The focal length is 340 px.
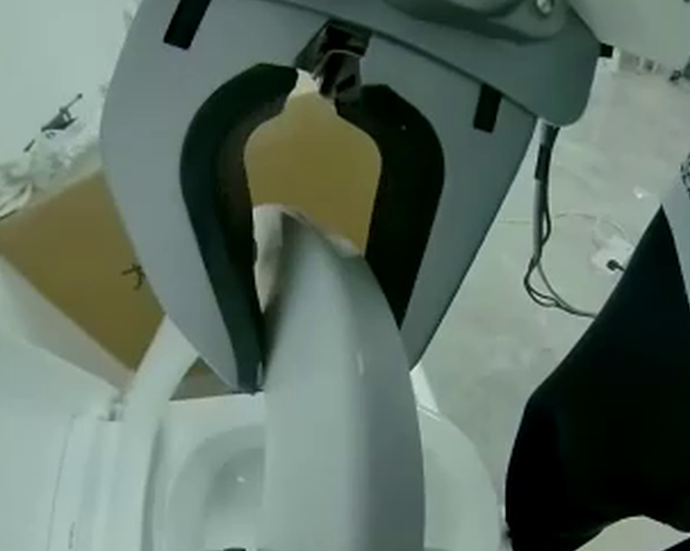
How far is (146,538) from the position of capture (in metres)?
0.290

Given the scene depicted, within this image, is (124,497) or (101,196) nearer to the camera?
(124,497)

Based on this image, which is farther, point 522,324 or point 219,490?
point 522,324

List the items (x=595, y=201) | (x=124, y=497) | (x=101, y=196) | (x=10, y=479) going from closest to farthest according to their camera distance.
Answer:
(x=10, y=479), (x=124, y=497), (x=101, y=196), (x=595, y=201)

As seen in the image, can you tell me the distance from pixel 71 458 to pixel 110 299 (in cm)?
44.6

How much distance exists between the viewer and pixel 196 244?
84mm

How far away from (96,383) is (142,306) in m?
0.369

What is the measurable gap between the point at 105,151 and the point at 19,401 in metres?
0.443

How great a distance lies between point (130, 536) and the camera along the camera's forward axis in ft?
0.943

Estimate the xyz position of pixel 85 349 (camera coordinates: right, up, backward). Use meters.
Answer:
(-0.648, -0.148, -0.719)

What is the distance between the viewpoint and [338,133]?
23.28 inches

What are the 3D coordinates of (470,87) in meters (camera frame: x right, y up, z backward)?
(0.029, 0.046, -0.081)

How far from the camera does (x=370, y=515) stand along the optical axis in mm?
57

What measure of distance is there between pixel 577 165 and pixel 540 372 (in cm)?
125.0

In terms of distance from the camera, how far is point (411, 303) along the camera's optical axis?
0.101 metres

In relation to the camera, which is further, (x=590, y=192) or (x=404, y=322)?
(x=590, y=192)

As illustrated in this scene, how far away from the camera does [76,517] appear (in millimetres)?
273

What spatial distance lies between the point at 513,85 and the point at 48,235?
0.782 metres

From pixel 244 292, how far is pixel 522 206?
1518 mm

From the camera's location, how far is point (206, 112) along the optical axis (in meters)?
0.076

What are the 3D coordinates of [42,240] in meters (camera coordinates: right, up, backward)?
(-0.590, 0.110, -0.565)

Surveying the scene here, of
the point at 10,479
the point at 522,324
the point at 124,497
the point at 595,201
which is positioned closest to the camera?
the point at 10,479

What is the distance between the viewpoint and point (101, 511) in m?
0.302
